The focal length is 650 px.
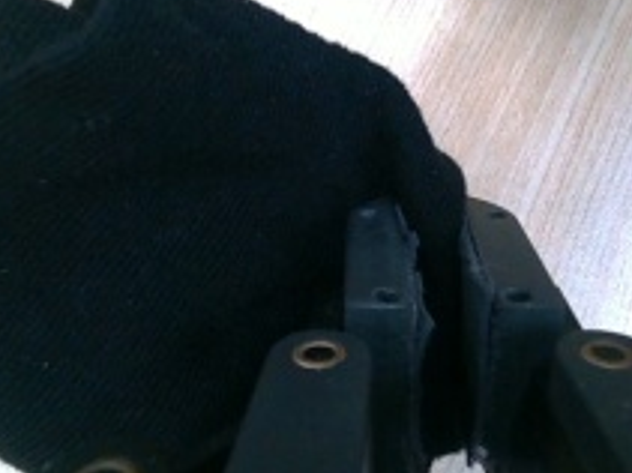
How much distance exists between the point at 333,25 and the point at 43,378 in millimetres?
87

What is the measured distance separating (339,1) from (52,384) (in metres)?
0.092

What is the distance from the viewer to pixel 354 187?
0.094 metres

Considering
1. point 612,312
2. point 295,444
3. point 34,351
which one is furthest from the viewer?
point 612,312

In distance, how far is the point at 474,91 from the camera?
131 millimetres

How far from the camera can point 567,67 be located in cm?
13.2

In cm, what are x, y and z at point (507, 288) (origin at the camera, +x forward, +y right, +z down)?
(7.3, 2.2, 0.6)

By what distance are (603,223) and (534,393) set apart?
0.072m

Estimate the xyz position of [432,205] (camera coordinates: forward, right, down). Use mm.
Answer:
(92, 17, -5)

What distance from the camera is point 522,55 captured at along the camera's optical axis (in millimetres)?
132

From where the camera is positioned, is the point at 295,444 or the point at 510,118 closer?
the point at 295,444

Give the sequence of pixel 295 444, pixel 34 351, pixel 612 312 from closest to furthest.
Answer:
pixel 295 444 → pixel 34 351 → pixel 612 312

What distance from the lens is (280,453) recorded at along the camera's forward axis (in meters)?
0.054

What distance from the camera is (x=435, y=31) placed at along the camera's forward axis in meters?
0.132

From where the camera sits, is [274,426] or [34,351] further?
[34,351]

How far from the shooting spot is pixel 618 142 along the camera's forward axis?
0.429 ft

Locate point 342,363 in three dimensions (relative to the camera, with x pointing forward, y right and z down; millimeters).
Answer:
(64, 3, 12)

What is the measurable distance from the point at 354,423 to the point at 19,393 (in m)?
0.043

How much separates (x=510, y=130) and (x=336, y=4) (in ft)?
0.144

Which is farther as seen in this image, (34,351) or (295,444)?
(34,351)

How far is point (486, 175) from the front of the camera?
130mm

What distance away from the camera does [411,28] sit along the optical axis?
0.132 m

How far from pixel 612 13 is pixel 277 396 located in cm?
11.6
